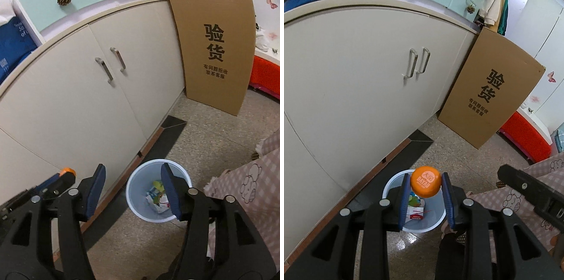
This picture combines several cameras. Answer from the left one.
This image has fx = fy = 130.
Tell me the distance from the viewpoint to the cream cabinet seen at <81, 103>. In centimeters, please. 37.6 centimeters.
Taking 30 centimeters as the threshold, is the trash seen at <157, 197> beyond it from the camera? Yes.
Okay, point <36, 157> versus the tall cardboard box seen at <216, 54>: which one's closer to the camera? Point <36, 157>.
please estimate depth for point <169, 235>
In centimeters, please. 55.2 centimeters.
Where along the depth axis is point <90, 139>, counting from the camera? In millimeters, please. 469 millimeters.
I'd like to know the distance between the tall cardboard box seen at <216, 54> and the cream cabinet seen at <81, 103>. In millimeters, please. 715 millimeters.
